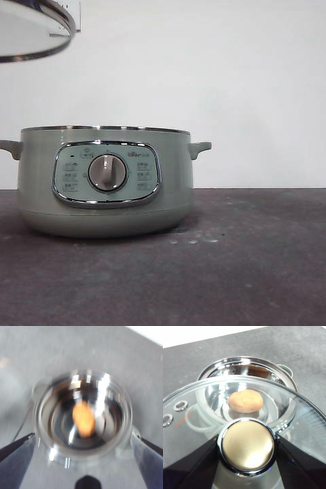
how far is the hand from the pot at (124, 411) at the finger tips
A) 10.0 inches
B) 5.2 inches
A
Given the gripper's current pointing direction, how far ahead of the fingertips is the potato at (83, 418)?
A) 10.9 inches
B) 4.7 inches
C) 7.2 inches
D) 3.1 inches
A
